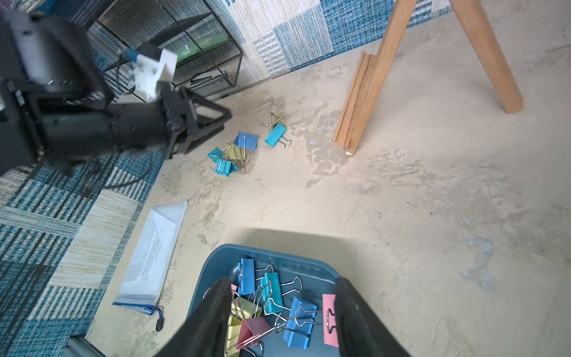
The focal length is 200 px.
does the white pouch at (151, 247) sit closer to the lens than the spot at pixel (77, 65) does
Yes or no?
no
